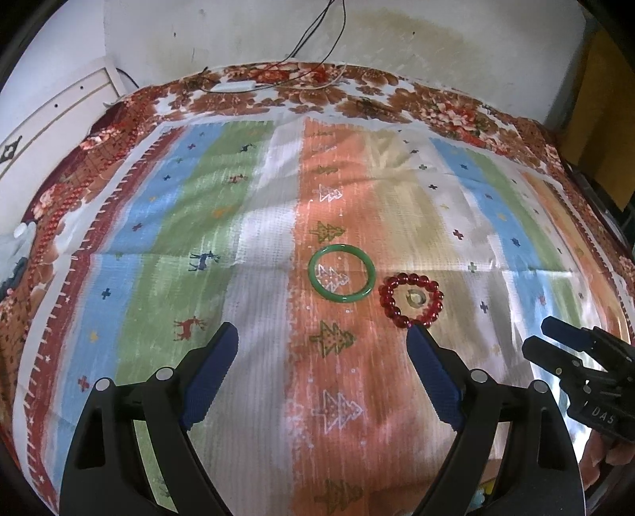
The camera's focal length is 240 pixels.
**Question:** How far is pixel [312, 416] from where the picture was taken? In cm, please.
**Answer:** About 17.3 cm

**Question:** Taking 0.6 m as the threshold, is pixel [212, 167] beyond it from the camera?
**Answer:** No

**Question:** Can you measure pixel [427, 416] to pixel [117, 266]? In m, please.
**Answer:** About 0.389 m

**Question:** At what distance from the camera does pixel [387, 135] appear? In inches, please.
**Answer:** About 19.1 in

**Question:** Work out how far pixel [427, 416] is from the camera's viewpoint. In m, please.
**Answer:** About 0.176 m

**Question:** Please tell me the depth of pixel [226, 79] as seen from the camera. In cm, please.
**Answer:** About 61.2 cm

